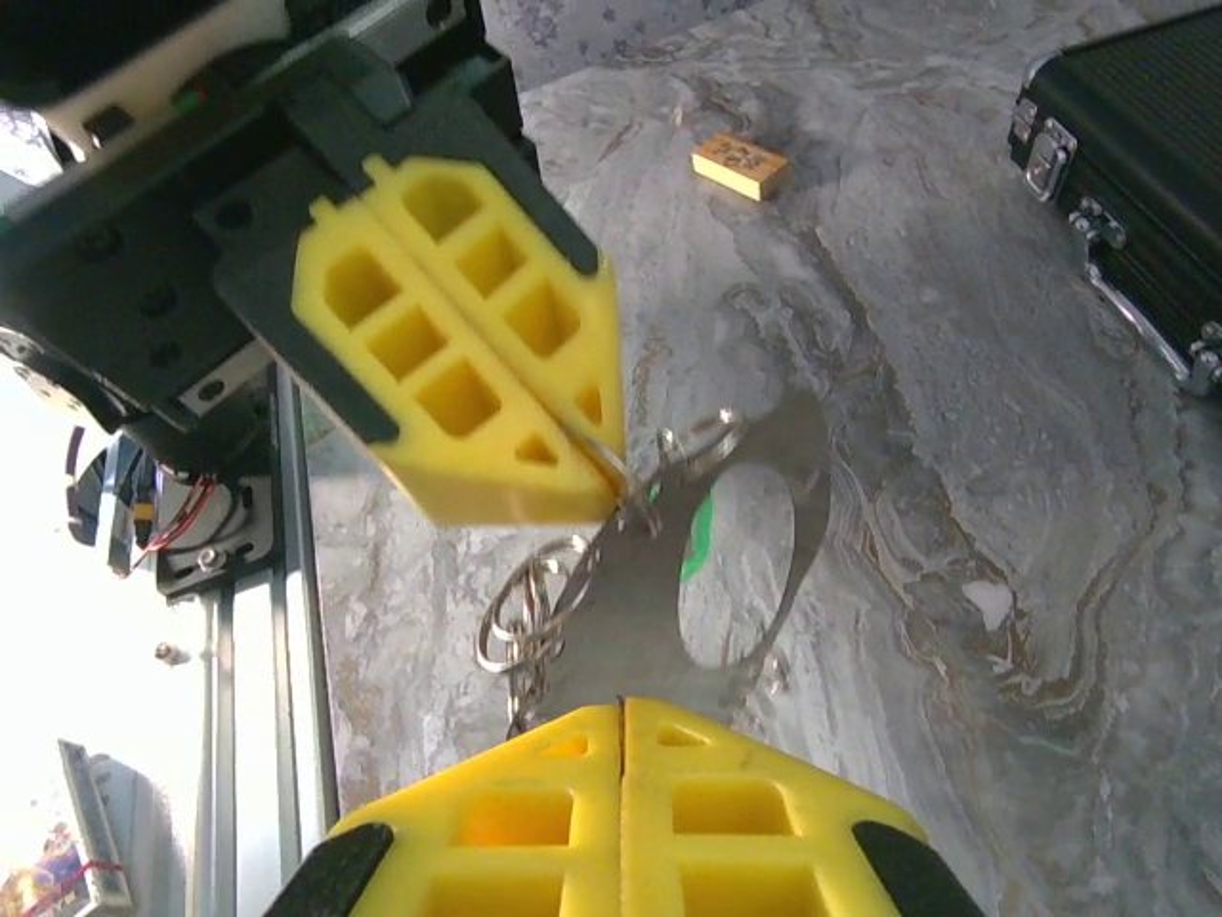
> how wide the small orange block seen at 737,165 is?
About 3.4 centimetres.
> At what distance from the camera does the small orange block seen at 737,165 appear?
It's 48.3 centimetres away.
